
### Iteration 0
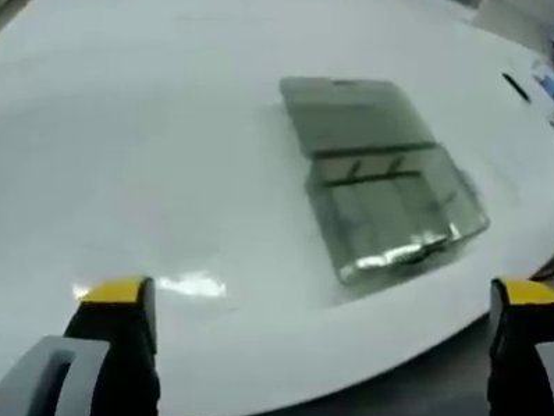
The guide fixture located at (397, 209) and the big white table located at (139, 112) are 31.5 cm apart.
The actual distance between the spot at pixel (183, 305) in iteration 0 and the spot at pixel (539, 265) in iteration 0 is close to 42.4 cm.

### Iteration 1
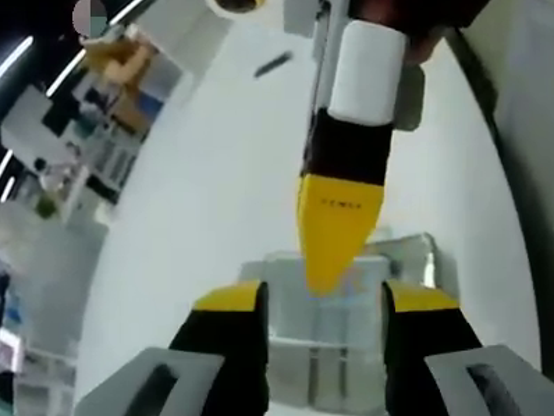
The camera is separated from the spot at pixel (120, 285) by 73.0 cm.
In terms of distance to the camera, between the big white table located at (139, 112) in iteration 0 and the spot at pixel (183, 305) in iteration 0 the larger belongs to the big white table located at (139, 112) in iteration 0.
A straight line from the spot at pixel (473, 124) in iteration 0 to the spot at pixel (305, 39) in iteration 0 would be 33.7 cm long.
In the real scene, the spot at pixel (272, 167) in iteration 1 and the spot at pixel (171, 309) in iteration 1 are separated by 32.6 cm, point to point.
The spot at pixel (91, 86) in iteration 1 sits 351.9 cm from the camera.
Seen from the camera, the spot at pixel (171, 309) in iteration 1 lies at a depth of 51.2 cm.
